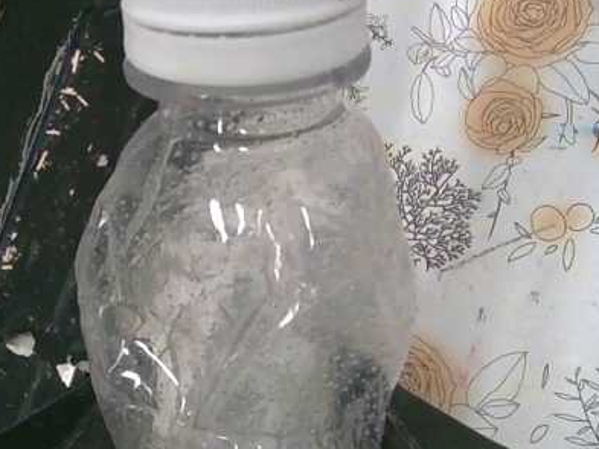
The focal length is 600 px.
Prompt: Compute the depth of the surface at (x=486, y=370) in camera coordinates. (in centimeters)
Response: The surface at (x=486, y=370) appears at a camera distance of 20.6 centimeters.

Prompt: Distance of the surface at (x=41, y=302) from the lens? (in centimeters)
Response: The surface at (x=41, y=302) has a depth from the camera of 26.3 centimeters.

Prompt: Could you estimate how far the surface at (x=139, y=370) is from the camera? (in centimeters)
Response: Relative to the camera, the surface at (x=139, y=370) sits at a depth of 8.2 centimeters.

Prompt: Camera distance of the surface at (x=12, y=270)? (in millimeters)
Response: The surface at (x=12, y=270) has a depth from the camera of 270 millimeters.

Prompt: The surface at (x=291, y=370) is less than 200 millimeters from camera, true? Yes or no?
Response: Yes.

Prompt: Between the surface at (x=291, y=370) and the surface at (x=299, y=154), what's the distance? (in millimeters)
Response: As the crow flies, the surface at (x=291, y=370) to the surface at (x=299, y=154) is 29 millimeters.

